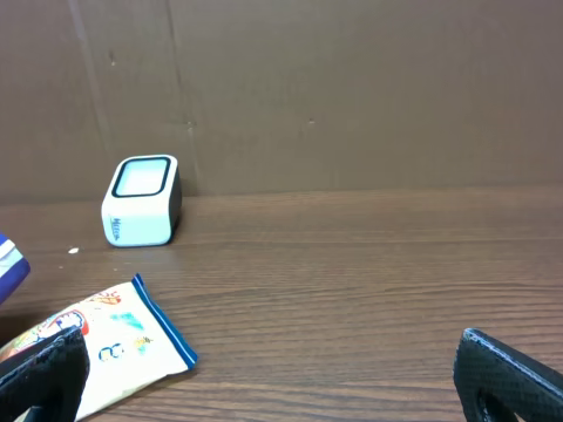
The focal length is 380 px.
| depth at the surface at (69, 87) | 22.9 inches |
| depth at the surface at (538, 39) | 21.0 inches |
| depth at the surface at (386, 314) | 14.4 inches |
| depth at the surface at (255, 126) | 23.7 inches |
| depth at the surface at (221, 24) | 21.1 inches |
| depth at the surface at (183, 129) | 23.9 inches |
